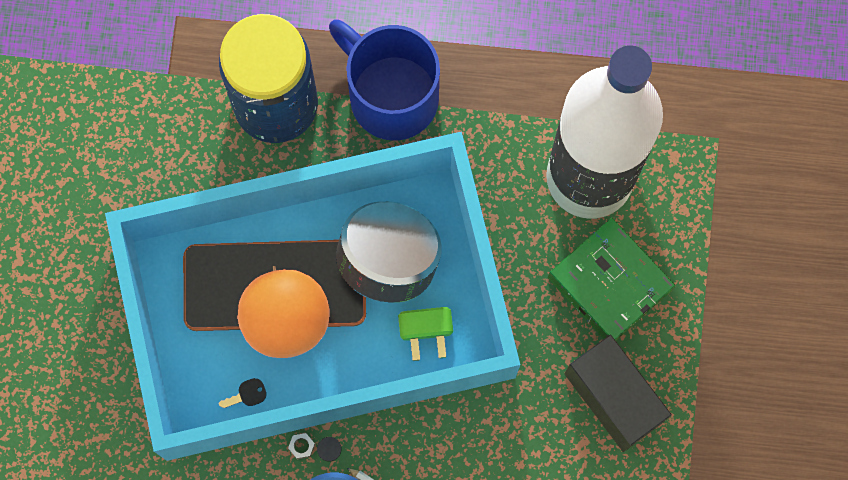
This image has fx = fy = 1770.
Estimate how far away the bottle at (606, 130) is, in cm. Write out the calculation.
True size ~ 7.3 cm
Edges: (561, 116), (652, 146)
Size in pixels = sqrt((652 - 561)**2 + (146 - 116)**2) = 96 px
Distance = focal length * true size / size in pixels = 1770 * 7.3 / 96 = 134.6 cm
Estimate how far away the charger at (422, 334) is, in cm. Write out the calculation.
True size ~ 4.4 cm
Edges: (400, 337), (452, 331)
Size in pixels = sqrt((452 - 400)**2 + (337 - 331)**2) = 52 px
Distance = focal length * true size / size in pixels = 1770 * 4.4 / 52 = 149.8 cm
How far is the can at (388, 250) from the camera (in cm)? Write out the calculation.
True size ~ 8.7 cm
Edges: (375, 300), (402, 204)
Size in pixels = sqrt((402 - 375)**2 + (300 - 204)**2) = 100 px
Distance = focal length * true size / size in pixels = 1770 * 8.7 / 100 = 154.0 cm
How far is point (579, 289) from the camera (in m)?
1.483
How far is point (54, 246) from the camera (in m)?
1.518
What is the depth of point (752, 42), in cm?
222.1
